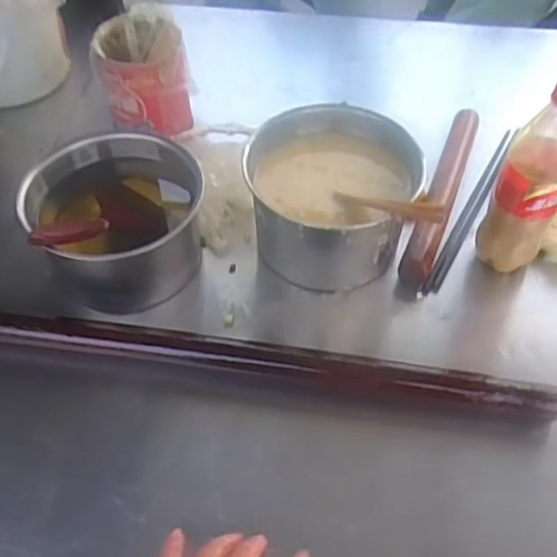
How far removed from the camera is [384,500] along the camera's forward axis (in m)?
0.54

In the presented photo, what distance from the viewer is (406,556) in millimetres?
512

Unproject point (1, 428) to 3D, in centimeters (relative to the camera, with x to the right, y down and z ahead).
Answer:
(-24.4, 13.2, 54.5)

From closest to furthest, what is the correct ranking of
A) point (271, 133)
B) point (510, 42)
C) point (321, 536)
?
1. point (321, 536)
2. point (271, 133)
3. point (510, 42)

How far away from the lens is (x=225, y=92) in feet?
2.78

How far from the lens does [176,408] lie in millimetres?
555

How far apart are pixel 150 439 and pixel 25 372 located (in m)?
0.14

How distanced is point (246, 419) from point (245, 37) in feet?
2.09

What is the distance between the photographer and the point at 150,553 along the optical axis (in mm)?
486

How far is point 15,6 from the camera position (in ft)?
2.53

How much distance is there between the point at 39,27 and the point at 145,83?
0.22 meters

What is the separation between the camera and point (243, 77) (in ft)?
2.88

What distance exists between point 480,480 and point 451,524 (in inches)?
1.89

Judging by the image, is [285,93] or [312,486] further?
[285,93]

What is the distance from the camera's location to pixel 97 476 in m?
0.53

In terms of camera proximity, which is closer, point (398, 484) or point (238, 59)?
point (398, 484)

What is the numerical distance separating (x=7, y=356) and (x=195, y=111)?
39.8 centimetres

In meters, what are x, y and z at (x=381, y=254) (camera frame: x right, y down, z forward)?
(0.104, -0.024, 0.621)

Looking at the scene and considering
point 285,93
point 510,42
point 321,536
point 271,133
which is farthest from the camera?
point 510,42

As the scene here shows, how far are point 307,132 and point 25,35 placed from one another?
16.59 inches

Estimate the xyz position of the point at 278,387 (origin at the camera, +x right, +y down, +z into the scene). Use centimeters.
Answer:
(0.0, 10.3, 58.2)

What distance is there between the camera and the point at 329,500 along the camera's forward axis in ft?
1.75
